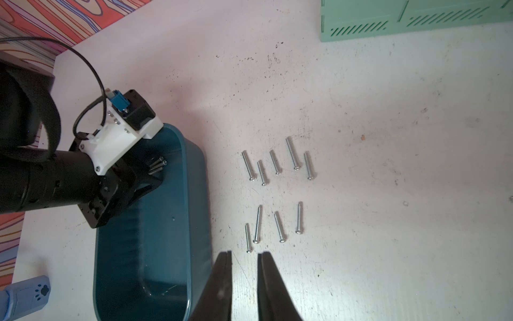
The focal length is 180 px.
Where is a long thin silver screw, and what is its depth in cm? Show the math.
Pixel: (289, 139)
Endpoints: (288, 136), (297, 169)
Apparent size = sqrt((297 - 288)^2 + (169 - 136)^2) = 34 px
Physical size ≈ 4.5 cm
Depth = focal length * physical size / apparent size = 180 * 4.5 / 34 = 23.8 cm
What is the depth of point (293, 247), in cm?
22.2
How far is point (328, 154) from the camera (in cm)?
22.8
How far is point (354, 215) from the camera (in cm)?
20.6
